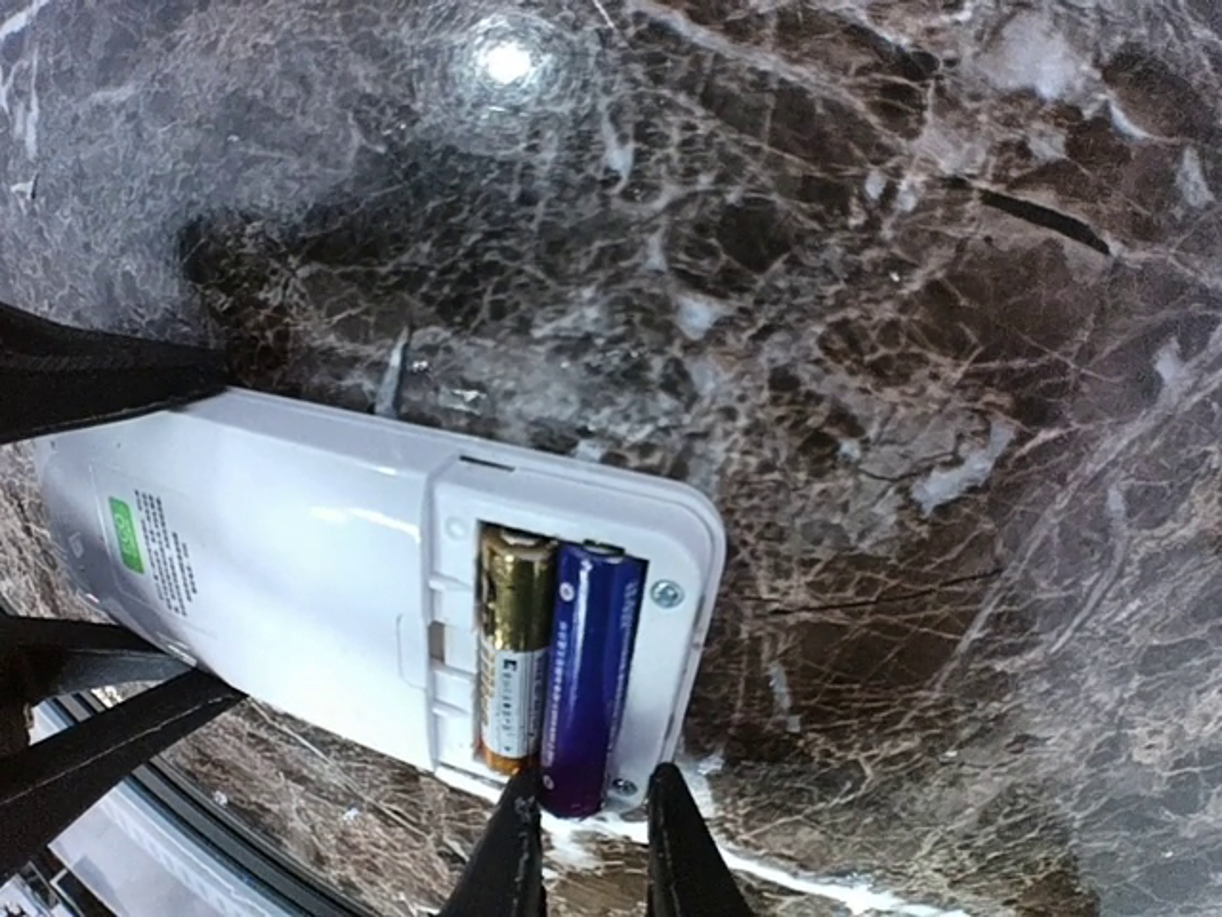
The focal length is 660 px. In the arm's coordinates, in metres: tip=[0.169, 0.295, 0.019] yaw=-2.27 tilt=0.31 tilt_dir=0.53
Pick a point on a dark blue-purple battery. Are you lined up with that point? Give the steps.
Dark blue-purple battery: at (600, 581)
Spot straight below the gripper: (614, 747)
Error right in the picture ≈ 0.001 m
Error up in the picture ≈ 0.042 m
Picture right, in the arm's axes = (cos(yaw), sin(yaw)) = (cos(-2.27), sin(-2.27)) = (-0.644, -0.765)
Picture up, in the arm's axes = (-sin(yaw), cos(yaw)) = (0.765, -0.644)
Move = error right × picture right + error up × picture up = 0.001 × (-0.644, -0.765) + 0.042 × (0.765, -0.644) = (0.031, -0.028) m
Target = tip + move = (0.169, 0.295) + (0.031, -0.028) = (0.200, 0.267) m
Length of the move = √(0.031² + (-0.028)²) = 0.042 m
Lined up (within 0.02 m)? 0.042 ≥ 0.02, so no
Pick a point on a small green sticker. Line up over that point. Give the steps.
Small green sticker: at (125, 526)
Spot straight below the gripper: (614, 747)
Error right in the picture ≈ -0.091 m
Error up in the picture ≈ 0.035 m
Picture right, in the arm's axes = (cos(yaw), sin(yaw)) = (cos(-2.27), sin(-2.27)) = (-0.644, -0.765)
Picture up, in the arm's axes = (-sin(yaw), cos(yaw)) = (0.765, -0.644)
Move = error right × picture right + error up × picture up = -0.091 × (-0.644, -0.765) + 0.035 × (0.765, -0.644) = (0.085, 0.047) m
Target = tip + move = (0.169, 0.295) + (0.085, 0.047) = (0.254, 0.342) m
Length of the move = √(0.085² + 0.047²) = 0.097 m
Already lined up (within 0.02 m)? 0.097 ≥ 0.02, so no
